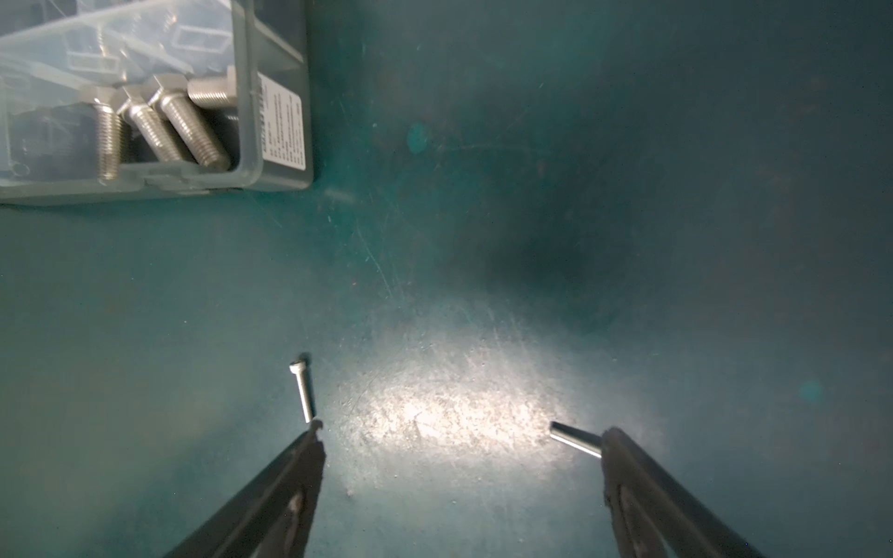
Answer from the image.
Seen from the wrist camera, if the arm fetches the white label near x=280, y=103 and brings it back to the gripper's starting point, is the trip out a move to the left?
yes
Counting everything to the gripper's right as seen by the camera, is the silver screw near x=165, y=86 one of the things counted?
no
